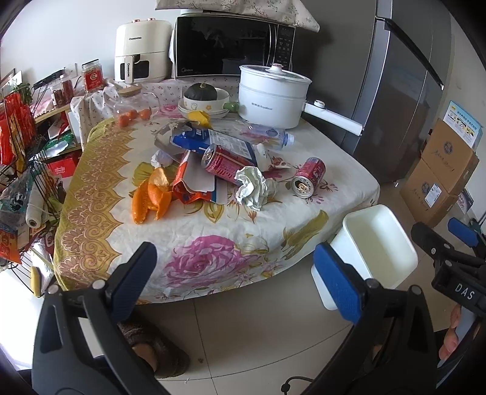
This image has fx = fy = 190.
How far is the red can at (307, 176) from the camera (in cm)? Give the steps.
True size ~ 4.6 cm
Edges: (297, 170), (318, 184)
Size in the image = sqrt((318 - 297)**2 + (184 - 170)**2) = 25 px
Depth = focal length * true size / size in the image = 190 * 4.6 / 25 = 35.0 cm
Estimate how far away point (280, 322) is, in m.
0.426
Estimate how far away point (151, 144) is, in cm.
44.4
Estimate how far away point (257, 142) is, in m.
0.486
